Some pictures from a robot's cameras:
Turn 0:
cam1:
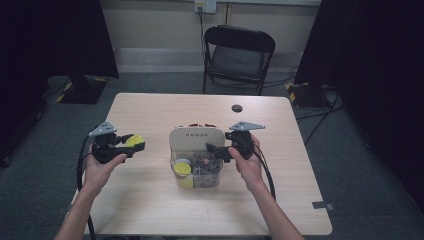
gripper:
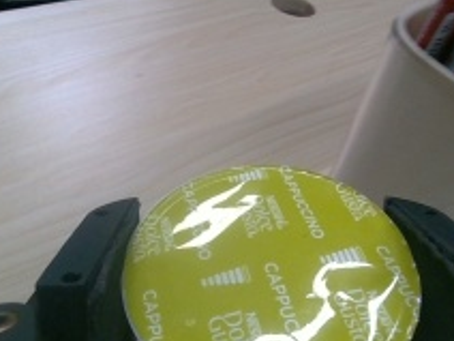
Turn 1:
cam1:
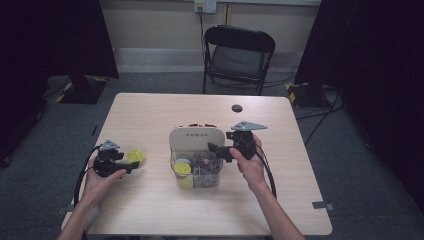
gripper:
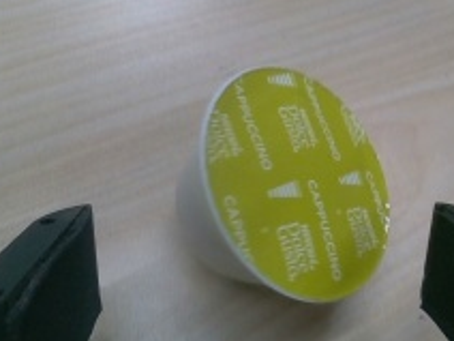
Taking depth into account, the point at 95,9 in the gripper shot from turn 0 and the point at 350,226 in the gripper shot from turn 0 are 16 in apart.
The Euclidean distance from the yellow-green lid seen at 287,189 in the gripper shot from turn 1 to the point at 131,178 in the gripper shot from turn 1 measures 2 in.
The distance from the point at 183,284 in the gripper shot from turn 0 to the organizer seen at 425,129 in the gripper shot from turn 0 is 5 in.
